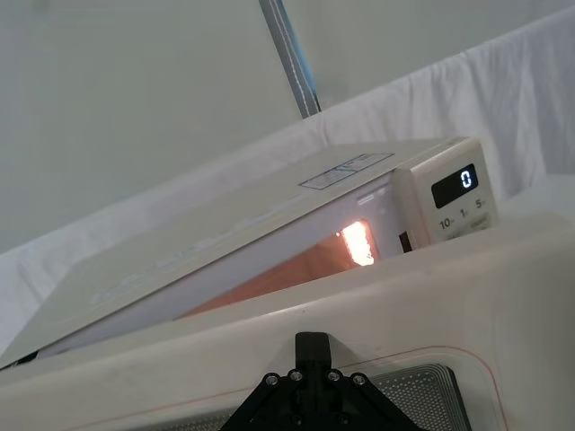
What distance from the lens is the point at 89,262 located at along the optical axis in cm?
48.2

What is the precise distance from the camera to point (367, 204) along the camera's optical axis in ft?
0.986

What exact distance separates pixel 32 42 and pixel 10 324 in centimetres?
55.4

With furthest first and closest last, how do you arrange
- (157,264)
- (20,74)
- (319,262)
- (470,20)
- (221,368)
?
(470,20), (20,74), (157,264), (319,262), (221,368)

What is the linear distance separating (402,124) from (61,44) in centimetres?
71.3

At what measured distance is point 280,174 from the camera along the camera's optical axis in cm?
55.0

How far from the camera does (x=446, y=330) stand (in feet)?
0.549

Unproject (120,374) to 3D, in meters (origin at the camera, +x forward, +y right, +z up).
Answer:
(0.178, -0.085, -0.080)

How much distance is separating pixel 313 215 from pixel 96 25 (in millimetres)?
738

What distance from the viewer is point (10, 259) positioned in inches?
20.52

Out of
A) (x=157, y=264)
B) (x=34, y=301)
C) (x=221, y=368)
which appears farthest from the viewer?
(x=34, y=301)

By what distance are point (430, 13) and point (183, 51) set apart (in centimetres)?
67.5

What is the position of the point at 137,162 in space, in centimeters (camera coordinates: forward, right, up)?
(78.8, -33.8, 11.9)

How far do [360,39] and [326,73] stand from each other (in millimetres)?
135

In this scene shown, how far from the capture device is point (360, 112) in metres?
0.669

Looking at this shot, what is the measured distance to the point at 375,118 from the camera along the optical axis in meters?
0.679

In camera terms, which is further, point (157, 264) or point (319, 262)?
point (157, 264)

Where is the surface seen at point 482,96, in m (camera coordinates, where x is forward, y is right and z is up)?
(0.756, 0.411, 0.257)

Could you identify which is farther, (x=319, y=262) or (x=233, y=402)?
(x=319, y=262)

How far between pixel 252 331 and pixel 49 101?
791mm

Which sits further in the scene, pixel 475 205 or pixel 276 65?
pixel 276 65

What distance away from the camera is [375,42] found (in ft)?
3.050

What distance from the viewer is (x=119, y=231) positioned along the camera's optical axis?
0.555m
